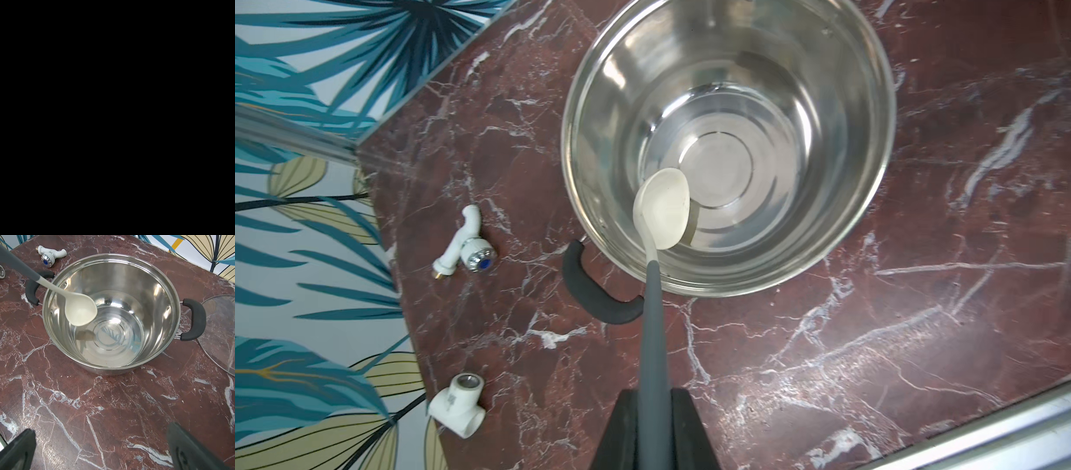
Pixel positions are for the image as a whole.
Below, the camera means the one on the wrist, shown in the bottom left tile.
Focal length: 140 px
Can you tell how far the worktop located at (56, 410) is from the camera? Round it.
29 cm
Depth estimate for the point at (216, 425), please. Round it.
31 cm
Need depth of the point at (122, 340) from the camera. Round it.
37 cm
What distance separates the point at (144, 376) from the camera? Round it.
34 cm
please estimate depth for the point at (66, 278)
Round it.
30 cm
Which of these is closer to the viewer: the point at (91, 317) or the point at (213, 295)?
the point at (91, 317)
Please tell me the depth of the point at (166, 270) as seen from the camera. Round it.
48 cm
